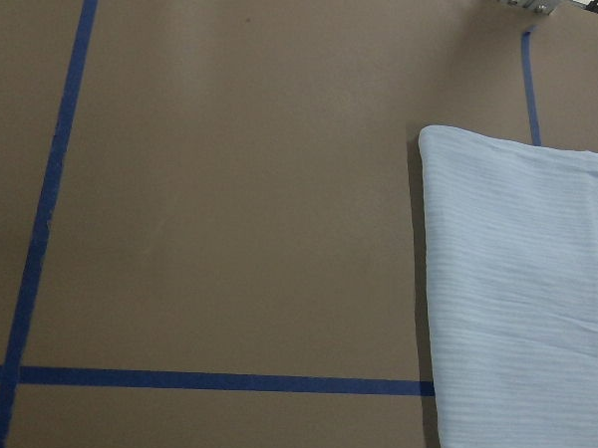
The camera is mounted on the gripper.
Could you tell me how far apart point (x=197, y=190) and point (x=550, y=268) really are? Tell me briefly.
Close to 29.6 centimeters.
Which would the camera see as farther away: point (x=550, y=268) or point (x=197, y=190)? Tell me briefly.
Point (x=550, y=268).
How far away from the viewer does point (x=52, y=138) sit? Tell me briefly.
I'd say 31.0 centimeters.
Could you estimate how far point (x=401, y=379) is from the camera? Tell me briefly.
The camera is 32.7 centimeters from point (x=401, y=379).
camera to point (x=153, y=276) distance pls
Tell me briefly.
Depth: 30.2 centimeters.
